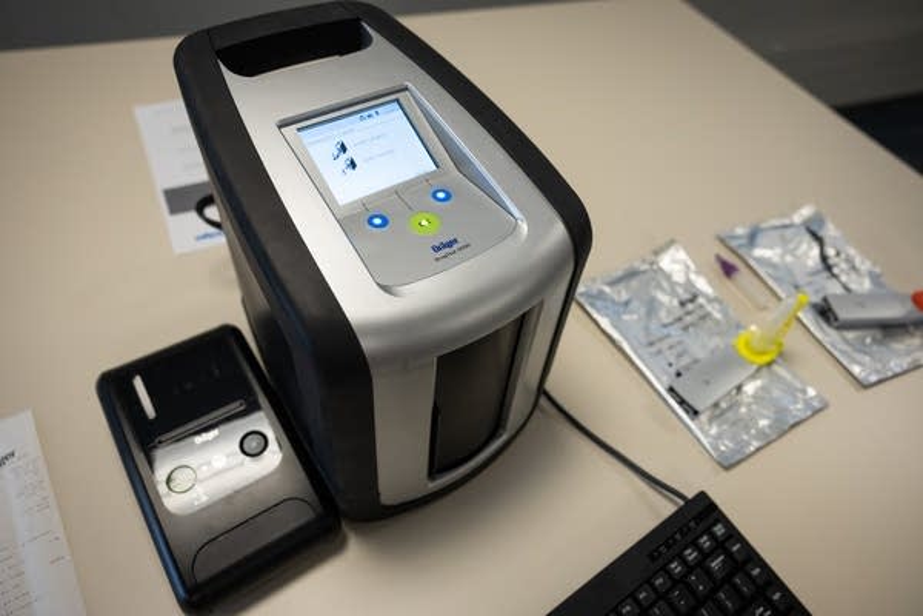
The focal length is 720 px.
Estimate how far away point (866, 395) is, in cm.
53.2
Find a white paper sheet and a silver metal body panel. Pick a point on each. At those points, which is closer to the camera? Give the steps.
White paper sheet: at (177, 173), depth ~ 59.3 cm
Silver metal body panel: at (425, 301), depth ~ 33.2 cm
Comparison: 33.2 < 59.3
Closer: silver metal body panel
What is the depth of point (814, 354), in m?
0.55
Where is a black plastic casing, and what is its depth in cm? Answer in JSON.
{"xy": [236, 516], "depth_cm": 40.8}
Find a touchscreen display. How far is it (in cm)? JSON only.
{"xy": [366, 151], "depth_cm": 38.4}
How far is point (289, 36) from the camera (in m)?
0.42
